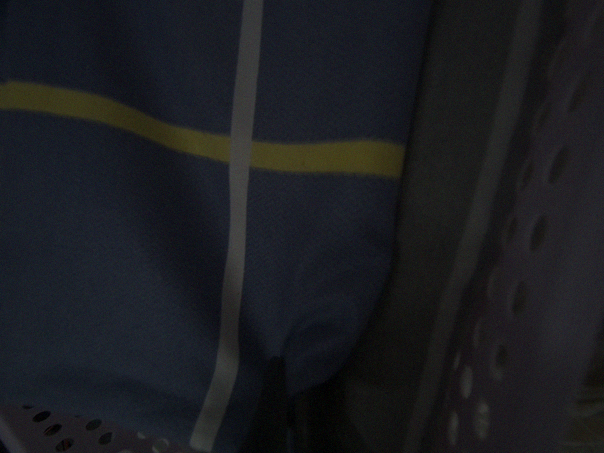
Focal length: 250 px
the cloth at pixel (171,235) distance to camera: 8.7 centimeters.
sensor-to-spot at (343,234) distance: 8.2 centimeters.
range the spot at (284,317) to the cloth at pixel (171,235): 4.9 centimeters.
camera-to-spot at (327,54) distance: 7.4 centimeters.
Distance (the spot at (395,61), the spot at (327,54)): 1.9 centimeters.
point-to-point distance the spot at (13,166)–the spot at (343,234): 11.4 centimeters.
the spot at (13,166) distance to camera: 8.2 centimeters.
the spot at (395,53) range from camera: 7.1 centimeters.
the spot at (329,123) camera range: 7.8 centimeters.
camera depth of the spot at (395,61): 7.1 centimeters.
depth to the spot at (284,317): 9.3 centimeters.
